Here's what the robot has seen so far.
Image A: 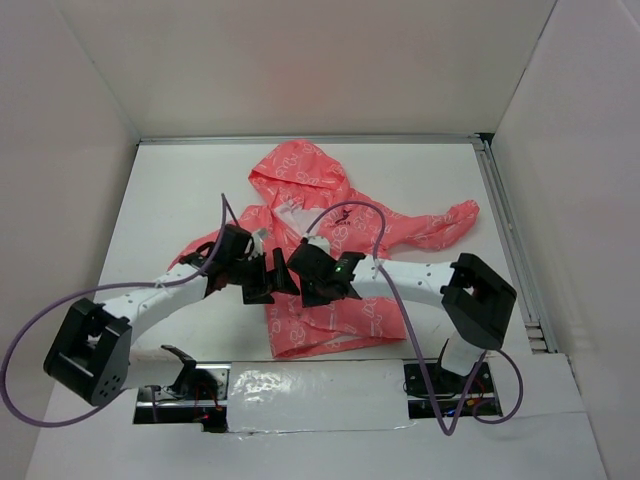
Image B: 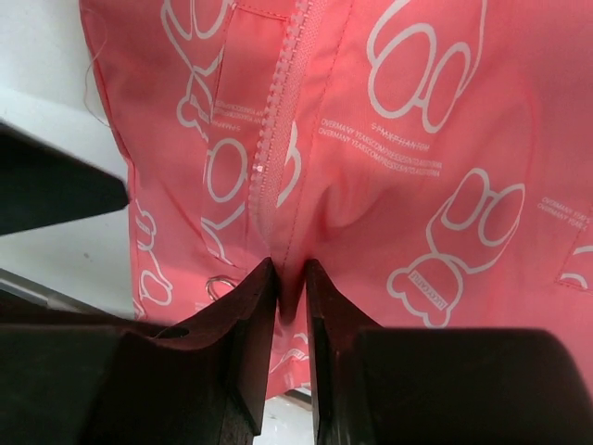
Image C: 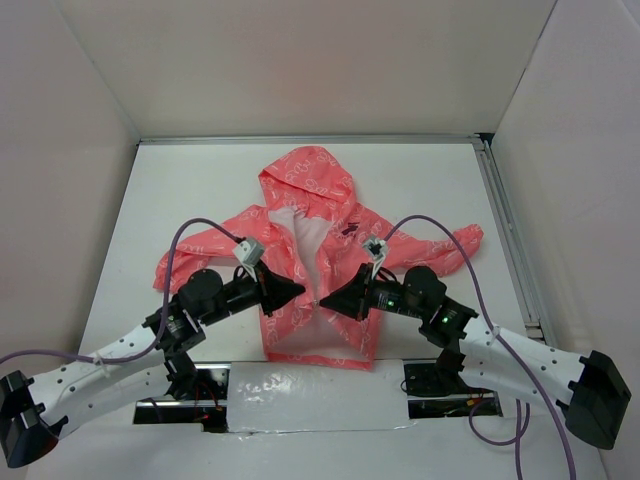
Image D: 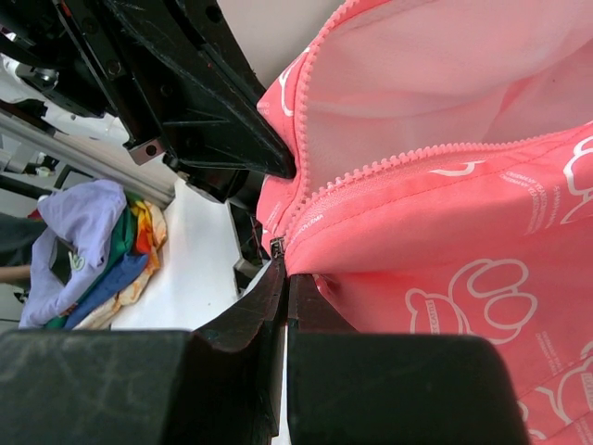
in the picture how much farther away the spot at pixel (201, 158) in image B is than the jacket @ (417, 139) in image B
3.3 cm
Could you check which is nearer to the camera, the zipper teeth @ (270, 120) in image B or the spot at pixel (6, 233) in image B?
the zipper teeth @ (270, 120) in image B
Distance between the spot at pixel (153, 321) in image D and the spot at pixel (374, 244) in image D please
59.8 cm
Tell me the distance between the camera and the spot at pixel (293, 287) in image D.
10.8 cm
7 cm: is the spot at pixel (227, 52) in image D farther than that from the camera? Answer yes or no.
yes
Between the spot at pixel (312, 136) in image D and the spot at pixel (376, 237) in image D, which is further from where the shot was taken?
the spot at pixel (312, 136) in image D
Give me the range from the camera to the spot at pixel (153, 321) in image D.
62.3 cm
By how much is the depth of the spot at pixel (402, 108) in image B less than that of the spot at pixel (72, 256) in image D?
58.6 cm
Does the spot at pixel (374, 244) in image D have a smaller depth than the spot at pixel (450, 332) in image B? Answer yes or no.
no
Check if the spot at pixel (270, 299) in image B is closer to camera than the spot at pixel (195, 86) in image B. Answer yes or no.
yes
